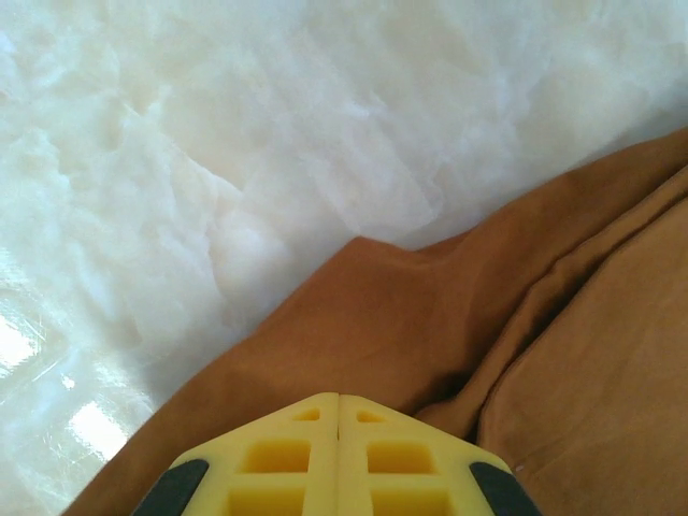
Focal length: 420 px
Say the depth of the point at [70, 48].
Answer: 14.3 centimeters
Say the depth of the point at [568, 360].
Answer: 18.8 centimeters
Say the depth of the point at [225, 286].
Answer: 16.4 centimeters
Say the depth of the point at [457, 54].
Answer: 17.1 centimeters
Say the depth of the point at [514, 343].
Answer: 17.9 centimeters
